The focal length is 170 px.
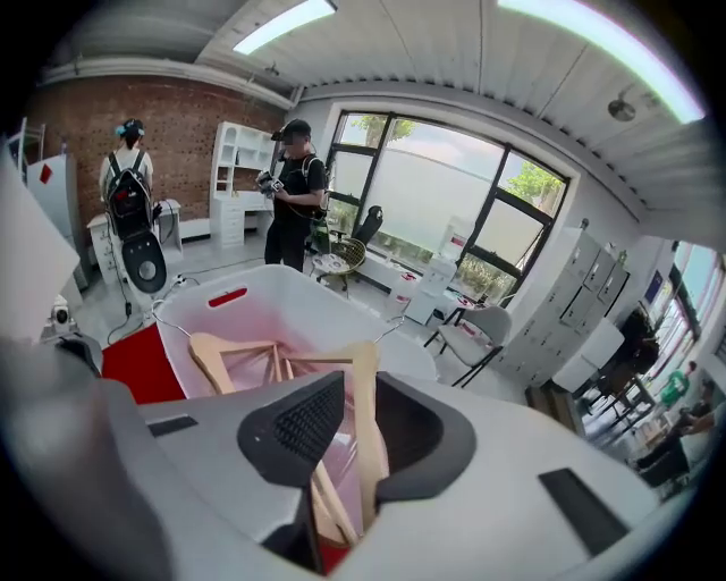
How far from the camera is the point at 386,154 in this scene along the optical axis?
2312 mm

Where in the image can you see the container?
(233, 299)

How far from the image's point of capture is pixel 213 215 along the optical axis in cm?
216.7

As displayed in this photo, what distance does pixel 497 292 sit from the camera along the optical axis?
206.7cm

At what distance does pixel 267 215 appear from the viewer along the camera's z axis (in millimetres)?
2850

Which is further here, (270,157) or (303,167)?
(270,157)

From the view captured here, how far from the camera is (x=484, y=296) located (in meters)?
2.15

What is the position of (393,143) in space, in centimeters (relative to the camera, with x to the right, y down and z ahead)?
(41.0, -223.1, 220.7)

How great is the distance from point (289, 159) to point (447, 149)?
2082mm

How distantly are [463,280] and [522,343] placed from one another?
3.688 feet

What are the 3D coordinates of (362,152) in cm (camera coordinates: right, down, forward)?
(-6.8, -222.2, 242.3)

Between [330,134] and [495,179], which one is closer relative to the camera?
[495,179]

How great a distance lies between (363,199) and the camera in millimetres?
2655

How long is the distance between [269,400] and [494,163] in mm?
2838

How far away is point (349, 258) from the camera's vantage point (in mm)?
2111

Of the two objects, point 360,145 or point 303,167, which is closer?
point 303,167

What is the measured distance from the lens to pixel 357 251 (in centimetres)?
212.2

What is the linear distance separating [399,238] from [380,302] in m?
1.07
